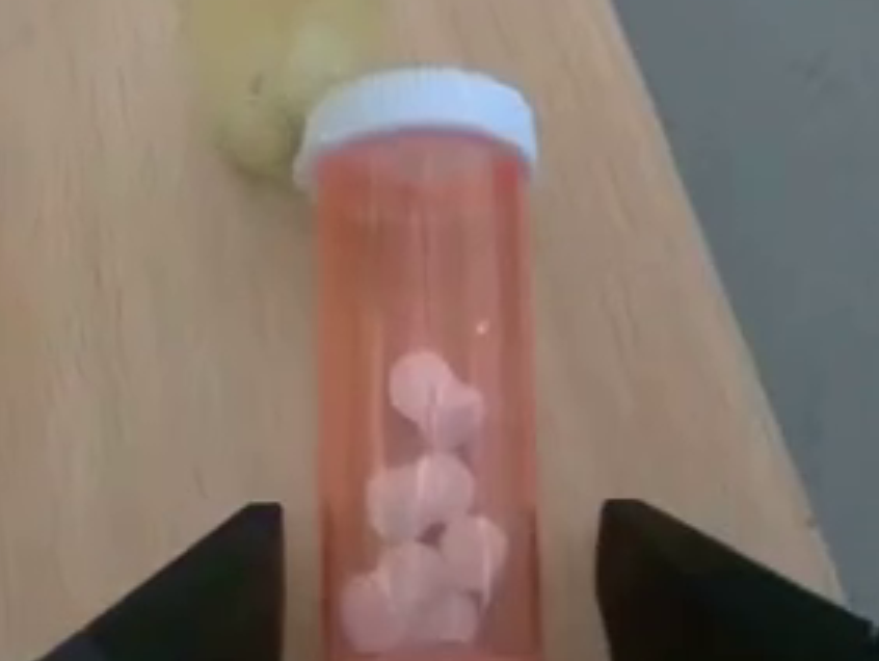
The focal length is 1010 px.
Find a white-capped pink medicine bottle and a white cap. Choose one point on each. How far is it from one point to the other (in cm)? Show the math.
White-capped pink medicine bottle: pixel (416, 160), depth ≈ 10.8 cm
White cap: pixel (437, 98), depth ≈ 10.4 cm
Gap in the image plane ≈ 0.6 cm
Depth gap = 10.8 − 10.4 = 0.4 cm
Distance = √(gap in the image plane² + depth gap²) = √(0.6² + 0.4²) = 0.7 cm
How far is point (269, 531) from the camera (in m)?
0.095
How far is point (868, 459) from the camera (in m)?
1.120
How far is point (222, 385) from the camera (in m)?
0.125
